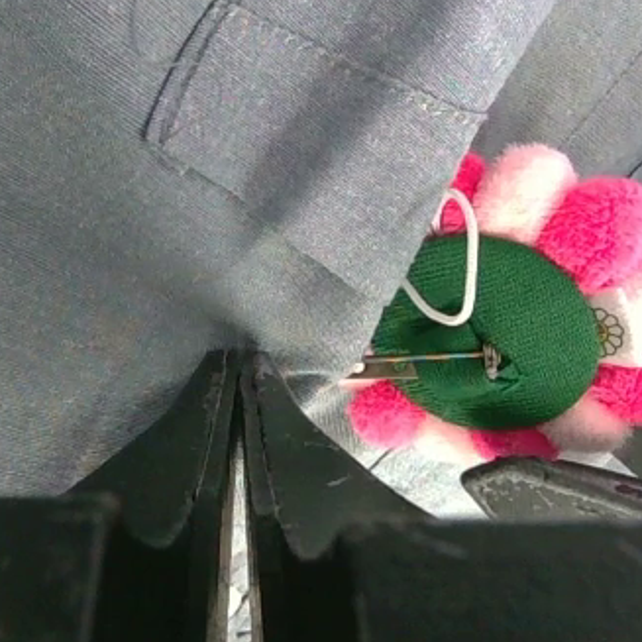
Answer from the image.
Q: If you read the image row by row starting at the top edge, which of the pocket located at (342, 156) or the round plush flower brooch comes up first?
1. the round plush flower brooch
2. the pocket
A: 2
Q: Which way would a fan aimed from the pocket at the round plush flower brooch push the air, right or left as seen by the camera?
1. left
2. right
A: 2
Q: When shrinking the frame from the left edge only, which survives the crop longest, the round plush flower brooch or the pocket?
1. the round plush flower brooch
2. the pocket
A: 1
